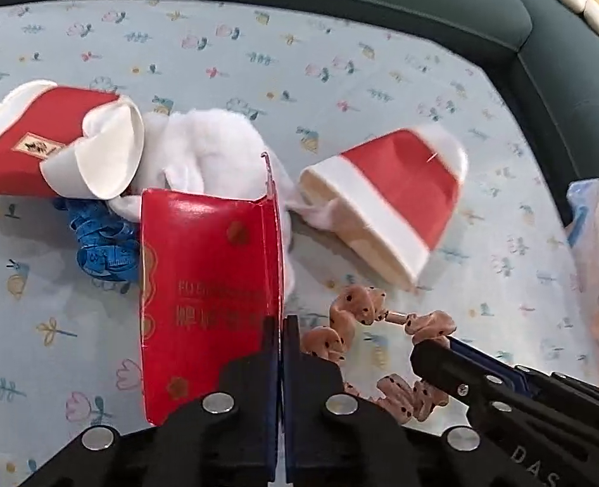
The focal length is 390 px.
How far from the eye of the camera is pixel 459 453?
0.213 ft

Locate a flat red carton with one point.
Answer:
(211, 295)

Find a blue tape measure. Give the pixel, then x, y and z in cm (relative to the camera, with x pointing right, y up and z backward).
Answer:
(103, 243), at (-9.1, -0.1, -16.6)

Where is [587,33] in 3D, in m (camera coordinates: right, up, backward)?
(0.837, 0.580, -0.762)

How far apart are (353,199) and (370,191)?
0.042 ft

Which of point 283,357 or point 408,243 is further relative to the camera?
point 408,243

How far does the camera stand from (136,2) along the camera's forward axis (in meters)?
0.268

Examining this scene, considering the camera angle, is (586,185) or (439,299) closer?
(439,299)

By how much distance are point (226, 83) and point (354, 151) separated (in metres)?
0.107

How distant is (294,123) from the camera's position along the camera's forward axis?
255 mm

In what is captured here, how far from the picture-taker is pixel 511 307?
24.4 centimetres

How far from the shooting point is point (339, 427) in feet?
0.252

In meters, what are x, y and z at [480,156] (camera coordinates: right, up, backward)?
(0.154, 0.072, -0.300)

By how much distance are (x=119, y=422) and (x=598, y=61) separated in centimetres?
111.9

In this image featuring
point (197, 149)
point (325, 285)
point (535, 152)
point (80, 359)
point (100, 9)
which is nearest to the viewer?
point (80, 359)

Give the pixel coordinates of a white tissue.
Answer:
(211, 142)

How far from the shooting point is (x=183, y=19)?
0.272 metres

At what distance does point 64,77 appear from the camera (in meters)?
0.219

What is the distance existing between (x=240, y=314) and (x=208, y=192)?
0.075 meters

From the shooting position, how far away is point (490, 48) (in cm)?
74.4
